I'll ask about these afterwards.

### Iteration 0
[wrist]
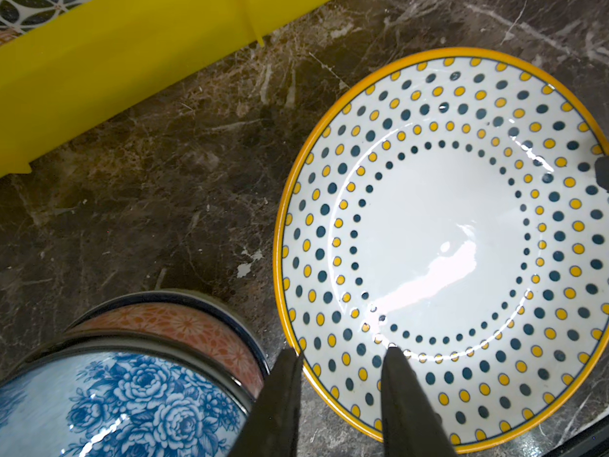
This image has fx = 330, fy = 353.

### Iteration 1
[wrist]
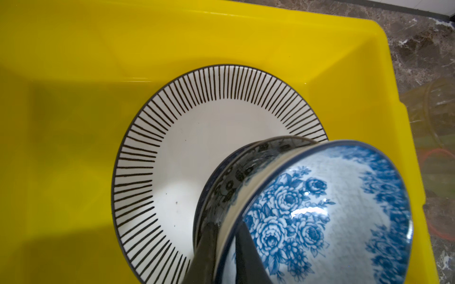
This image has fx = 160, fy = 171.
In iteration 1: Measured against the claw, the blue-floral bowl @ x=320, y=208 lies right.
